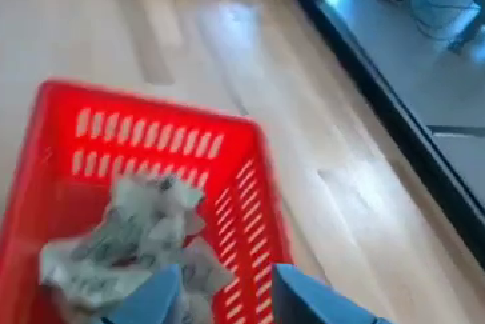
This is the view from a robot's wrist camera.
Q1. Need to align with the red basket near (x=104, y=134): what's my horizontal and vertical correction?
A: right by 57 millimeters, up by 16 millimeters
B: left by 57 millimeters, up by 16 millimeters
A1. B

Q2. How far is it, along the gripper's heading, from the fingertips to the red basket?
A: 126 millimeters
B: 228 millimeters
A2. A

